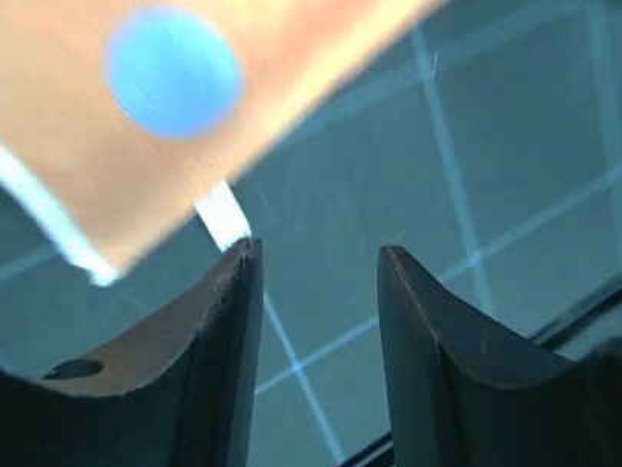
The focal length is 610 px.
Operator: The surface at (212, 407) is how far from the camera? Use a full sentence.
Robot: Seen from the camera, the surface at (212, 407) lies at a depth of 9.0 cm.
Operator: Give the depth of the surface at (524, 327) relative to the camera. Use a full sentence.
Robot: The z-distance from the camera to the surface at (524, 327) is 35.4 cm.
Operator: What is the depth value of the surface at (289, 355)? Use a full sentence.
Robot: The range from the camera to the surface at (289, 355) is 29.5 cm.
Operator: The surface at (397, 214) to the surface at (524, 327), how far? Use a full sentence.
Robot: The surface at (524, 327) lies at a distance from the surface at (397, 214) of about 12.3 cm.
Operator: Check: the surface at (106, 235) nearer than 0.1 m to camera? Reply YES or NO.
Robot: NO
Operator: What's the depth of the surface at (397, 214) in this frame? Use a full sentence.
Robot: The surface at (397, 214) is at a depth of 29.1 cm.
